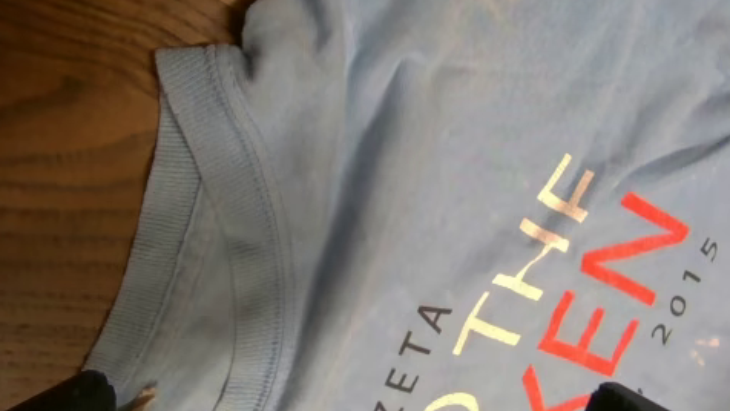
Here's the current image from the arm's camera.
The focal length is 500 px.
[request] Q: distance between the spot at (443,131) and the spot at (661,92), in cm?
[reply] 10.6 cm
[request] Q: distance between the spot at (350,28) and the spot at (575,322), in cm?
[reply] 16.8 cm
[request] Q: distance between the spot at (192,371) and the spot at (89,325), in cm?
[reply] 3.8 cm
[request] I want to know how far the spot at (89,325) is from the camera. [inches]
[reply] 6.3 in
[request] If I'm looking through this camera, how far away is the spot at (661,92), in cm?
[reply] 21.8 cm
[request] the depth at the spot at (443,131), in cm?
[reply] 18.6 cm
